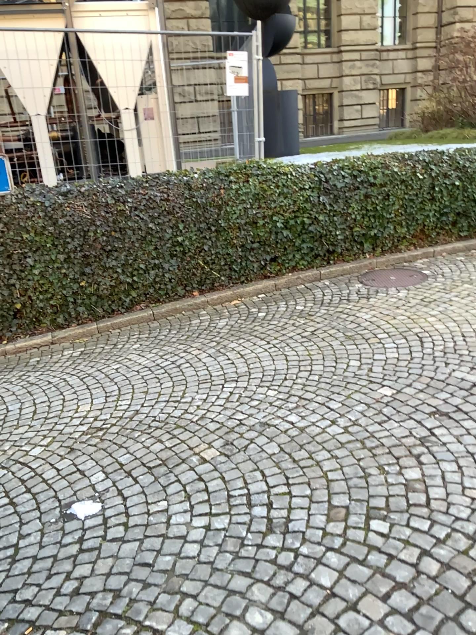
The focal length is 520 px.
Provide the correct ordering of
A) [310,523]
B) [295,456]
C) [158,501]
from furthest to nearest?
[295,456], [158,501], [310,523]

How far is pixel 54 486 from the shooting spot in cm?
304

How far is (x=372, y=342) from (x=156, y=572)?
2.84m

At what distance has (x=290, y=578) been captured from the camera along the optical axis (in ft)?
6.95

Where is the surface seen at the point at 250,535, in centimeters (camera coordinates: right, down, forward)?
(6, 103, 239)

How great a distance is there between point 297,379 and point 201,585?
203 cm

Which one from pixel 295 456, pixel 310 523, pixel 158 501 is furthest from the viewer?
pixel 295 456

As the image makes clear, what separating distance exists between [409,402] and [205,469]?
142 cm

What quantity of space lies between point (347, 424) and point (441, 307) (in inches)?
88.2

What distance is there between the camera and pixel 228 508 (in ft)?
8.57

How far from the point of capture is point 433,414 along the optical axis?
3256mm

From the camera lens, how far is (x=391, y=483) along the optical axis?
8.68 feet

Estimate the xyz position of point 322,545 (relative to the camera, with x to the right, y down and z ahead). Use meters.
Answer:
(0.37, 1.02, 2.27)

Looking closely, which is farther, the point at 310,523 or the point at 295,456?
the point at 295,456

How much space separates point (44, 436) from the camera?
364cm

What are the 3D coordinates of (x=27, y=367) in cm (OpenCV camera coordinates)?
(-198, 54, 495)

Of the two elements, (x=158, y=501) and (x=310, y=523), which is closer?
(x=310, y=523)

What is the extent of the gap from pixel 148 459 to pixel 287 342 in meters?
1.90

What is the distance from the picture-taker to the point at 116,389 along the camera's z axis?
4.23 metres

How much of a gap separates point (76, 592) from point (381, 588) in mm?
1253

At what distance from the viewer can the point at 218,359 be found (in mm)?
4527

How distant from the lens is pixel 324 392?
374 centimetres
